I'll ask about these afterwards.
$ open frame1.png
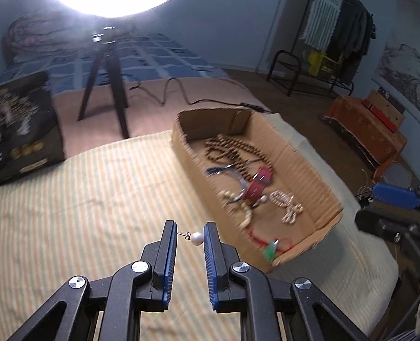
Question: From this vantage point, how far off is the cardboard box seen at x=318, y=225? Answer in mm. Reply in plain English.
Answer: The depth is 293 millimeters.

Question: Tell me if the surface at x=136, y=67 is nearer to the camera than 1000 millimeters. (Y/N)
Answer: Y

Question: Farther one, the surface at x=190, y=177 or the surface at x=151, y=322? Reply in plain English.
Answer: The surface at x=190, y=177.

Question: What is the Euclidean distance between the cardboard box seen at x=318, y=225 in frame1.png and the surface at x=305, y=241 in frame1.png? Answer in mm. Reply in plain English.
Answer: Straight line: 55 millimeters.

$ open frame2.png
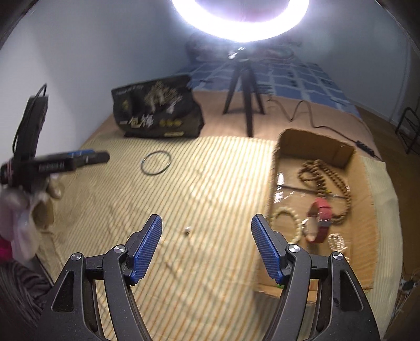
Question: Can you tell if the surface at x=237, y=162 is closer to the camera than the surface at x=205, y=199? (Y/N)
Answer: N

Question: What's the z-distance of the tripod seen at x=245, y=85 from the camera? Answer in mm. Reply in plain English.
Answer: It's 304 millimeters away.

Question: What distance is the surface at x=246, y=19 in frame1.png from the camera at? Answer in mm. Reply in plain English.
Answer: The surface at x=246, y=19 in frame1.png sits about 1534 millimeters away.

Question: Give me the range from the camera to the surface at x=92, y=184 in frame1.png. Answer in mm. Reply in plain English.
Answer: Close to 256 millimeters.

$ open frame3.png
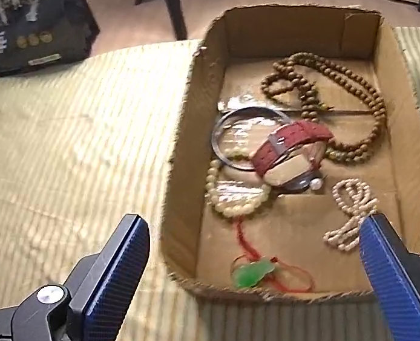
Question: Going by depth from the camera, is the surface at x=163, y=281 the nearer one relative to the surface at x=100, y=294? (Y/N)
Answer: N

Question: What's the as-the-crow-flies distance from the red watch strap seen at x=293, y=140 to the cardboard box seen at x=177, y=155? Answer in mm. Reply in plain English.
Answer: I'd say 81 millimeters.

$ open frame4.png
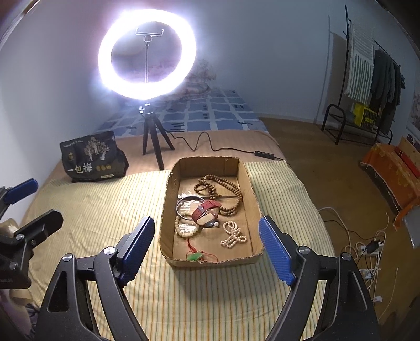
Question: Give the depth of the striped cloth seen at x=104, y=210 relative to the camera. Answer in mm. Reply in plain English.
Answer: 358 millimeters from the camera.

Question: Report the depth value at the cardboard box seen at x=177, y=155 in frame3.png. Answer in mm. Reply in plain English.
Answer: 264 millimeters, roughly.

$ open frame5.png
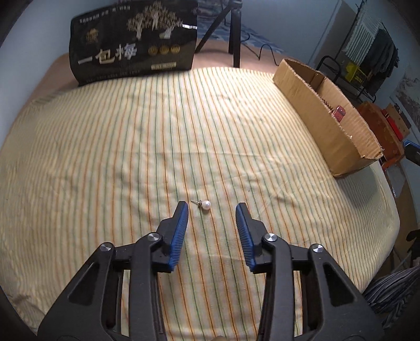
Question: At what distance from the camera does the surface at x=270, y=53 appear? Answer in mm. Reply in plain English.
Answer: Depth: 483 millimeters.

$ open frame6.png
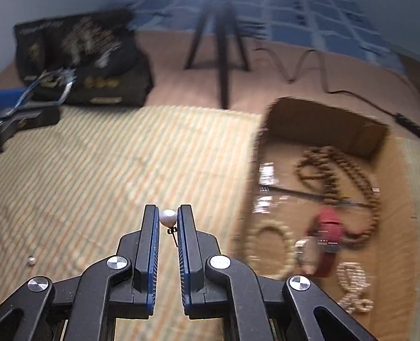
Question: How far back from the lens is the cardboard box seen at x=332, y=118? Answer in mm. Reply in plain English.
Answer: Estimated at 286 millimeters.

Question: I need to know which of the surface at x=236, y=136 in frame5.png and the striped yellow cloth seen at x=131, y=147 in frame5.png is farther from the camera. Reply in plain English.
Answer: the surface at x=236, y=136 in frame5.png

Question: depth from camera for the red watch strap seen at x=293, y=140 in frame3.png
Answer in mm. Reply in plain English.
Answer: The red watch strap seen at x=293, y=140 in frame3.png sits about 251 millimeters away.

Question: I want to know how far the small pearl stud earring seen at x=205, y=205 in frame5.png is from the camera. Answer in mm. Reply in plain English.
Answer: About 145 millimeters from the camera.

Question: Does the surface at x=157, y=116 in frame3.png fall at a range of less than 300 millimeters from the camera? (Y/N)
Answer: N

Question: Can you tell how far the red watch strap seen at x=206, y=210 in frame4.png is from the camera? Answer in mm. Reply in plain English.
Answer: I'd estimate 296 millimeters.

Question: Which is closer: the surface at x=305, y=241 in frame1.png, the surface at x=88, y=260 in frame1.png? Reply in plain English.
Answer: Closer: the surface at x=88, y=260 in frame1.png

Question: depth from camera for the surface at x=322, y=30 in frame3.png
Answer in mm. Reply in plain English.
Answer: 341 millimeters.

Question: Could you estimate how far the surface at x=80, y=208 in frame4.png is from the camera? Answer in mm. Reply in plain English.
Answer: Close to 355 millimeters.

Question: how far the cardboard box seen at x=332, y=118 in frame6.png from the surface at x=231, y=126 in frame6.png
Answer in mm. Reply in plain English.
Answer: The distance is about 136 millimeters.

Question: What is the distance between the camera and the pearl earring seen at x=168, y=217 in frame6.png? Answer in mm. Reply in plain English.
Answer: Somewhere near 121 millimeters.

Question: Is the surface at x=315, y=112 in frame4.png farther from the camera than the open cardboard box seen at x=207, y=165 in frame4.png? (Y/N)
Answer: Y

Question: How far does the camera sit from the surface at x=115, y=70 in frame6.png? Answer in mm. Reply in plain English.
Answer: I'd say 317 millimeters.

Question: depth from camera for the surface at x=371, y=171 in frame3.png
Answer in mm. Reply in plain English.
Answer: The surface at x=371, y=171 in frame3.png sits about 288 millimeters away.

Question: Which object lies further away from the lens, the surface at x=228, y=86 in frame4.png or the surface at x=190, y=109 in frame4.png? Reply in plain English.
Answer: Probably the surface at x=228, y=86 in frame4.png.

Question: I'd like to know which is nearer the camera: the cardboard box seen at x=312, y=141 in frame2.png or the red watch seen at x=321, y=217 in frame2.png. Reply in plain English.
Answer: Pretty sure it's the red watch.

